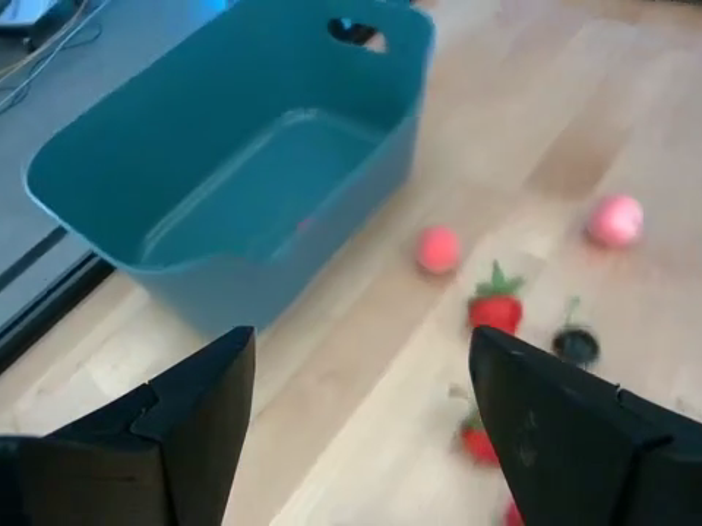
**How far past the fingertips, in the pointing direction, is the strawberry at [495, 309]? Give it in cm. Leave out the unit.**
17.2

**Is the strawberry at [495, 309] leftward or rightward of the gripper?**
right

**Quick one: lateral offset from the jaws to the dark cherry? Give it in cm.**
14.8 to the right

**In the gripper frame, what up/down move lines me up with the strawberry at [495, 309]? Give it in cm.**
6.9 down

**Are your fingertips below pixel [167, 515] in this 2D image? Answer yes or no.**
No

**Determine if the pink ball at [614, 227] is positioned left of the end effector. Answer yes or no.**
No

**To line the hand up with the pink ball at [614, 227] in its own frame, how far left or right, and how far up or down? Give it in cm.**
19.6 to the right / 2.7 down

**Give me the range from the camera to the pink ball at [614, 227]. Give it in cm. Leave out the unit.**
31.7

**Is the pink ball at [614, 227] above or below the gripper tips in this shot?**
Above

